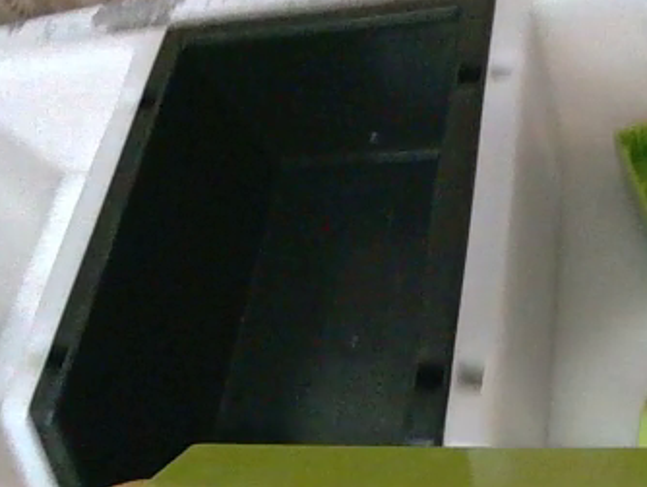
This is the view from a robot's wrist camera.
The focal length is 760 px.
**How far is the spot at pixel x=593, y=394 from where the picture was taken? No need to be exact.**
~23 cm

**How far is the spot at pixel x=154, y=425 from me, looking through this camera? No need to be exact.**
~25 cm

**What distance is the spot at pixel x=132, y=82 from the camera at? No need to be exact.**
~27 cm

